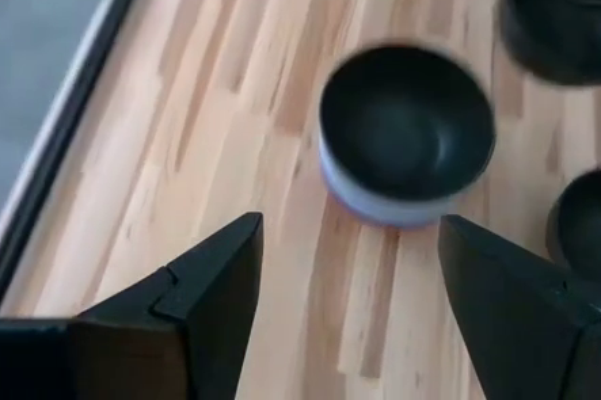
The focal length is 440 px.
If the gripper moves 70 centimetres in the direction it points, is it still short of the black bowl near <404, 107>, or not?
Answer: No.
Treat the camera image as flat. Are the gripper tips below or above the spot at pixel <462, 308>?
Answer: Above.
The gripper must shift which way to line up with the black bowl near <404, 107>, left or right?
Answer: right
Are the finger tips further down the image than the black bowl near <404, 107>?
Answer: Yes.
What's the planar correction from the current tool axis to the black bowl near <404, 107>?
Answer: 6.6 centimetres right / 3.6 centimetres down.
